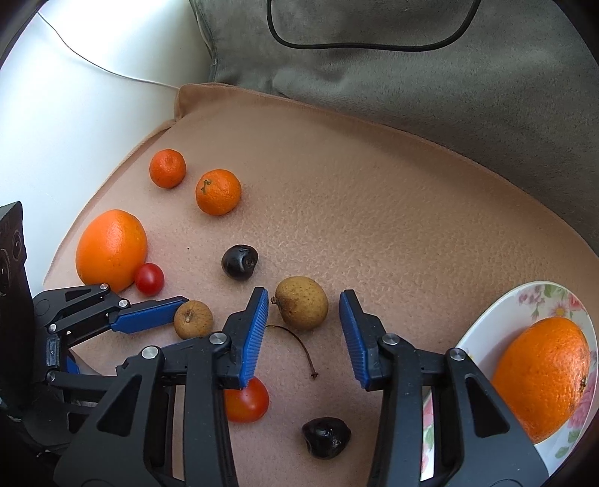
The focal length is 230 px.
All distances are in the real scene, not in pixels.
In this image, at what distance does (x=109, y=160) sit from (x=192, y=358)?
33.6cm

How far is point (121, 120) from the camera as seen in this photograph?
22.0 centimetres

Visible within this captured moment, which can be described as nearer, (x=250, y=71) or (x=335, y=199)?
(x=335, y=199)

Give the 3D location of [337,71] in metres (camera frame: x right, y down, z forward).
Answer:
(0.032, -0.148, 0.166)

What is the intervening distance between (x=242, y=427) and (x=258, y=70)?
355 millimetres

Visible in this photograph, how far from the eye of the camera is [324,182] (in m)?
0.173

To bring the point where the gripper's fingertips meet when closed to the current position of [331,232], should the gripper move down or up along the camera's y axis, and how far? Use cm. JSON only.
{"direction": "up", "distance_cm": 4.0}

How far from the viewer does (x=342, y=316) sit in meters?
0.110

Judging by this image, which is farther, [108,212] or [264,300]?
[108,212]

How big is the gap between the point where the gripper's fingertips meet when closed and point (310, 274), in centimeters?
1.8

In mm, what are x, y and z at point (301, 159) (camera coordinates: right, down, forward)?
(0, -66, 190)

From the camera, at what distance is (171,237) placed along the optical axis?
0.176 metres

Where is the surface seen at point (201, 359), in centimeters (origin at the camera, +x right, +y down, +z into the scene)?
(-3.3, 4.1, 6.4)

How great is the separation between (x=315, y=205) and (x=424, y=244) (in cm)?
8.0

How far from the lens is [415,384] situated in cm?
5.3

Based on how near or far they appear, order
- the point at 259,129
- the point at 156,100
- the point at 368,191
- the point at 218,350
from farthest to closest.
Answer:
the point at 156,100 → the point at 259,129 → the point at 368,191 → the point at 218,350

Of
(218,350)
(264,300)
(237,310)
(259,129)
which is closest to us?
(218,350)

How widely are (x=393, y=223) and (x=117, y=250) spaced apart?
202mm

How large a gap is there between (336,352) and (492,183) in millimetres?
170

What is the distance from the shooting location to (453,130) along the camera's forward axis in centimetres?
12.8

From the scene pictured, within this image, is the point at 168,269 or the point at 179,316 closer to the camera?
the point at 179,316

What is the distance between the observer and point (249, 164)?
0.200m

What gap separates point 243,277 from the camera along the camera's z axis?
5.52 inches

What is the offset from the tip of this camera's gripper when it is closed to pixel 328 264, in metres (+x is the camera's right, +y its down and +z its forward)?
(0.016, -0.020, 0.012)

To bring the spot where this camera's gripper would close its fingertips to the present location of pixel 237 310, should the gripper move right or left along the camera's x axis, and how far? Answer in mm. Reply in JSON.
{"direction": "left", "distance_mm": 41}

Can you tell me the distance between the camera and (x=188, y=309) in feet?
0.401

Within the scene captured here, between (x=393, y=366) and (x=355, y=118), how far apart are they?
7.92 inches
